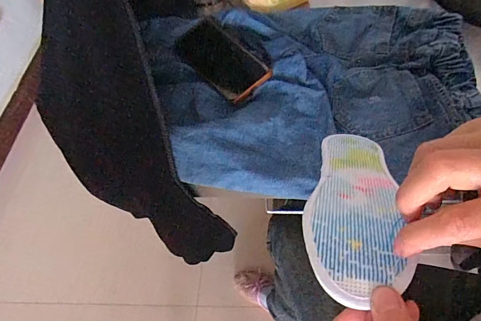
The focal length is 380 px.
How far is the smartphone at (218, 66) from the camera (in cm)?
55.9
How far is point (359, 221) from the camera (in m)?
0.301
